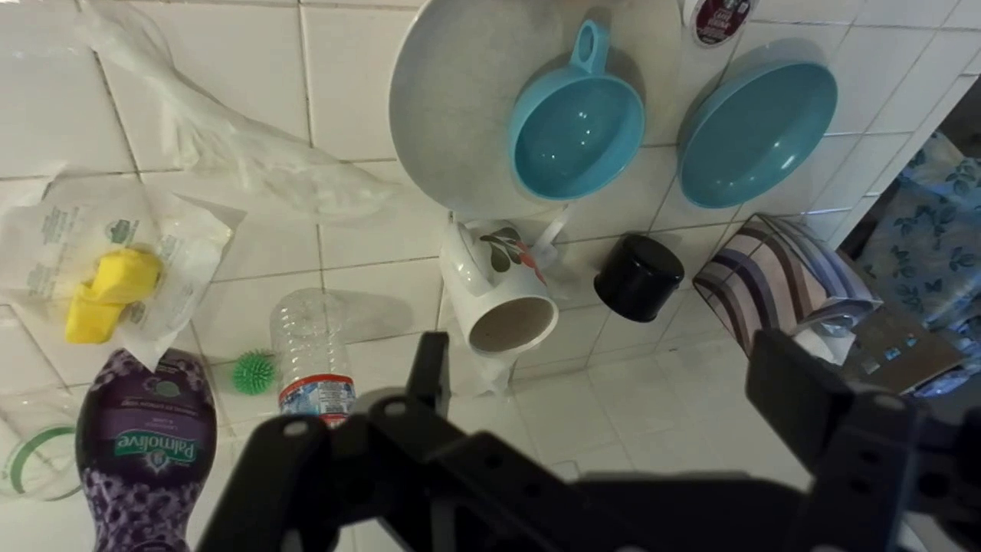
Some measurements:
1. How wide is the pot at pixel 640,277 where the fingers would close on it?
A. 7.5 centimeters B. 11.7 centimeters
A. 7.5 centimeters
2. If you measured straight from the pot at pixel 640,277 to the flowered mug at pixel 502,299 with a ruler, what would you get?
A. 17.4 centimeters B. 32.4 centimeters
A. 17.4 centimeters
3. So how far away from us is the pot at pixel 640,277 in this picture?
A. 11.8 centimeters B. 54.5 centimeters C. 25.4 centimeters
B. 54.5 centimeters
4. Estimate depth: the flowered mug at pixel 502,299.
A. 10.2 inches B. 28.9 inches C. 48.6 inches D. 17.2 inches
D. 17.2 inches
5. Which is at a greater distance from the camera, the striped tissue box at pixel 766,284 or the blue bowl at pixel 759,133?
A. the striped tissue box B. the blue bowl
A. the striped tissue box
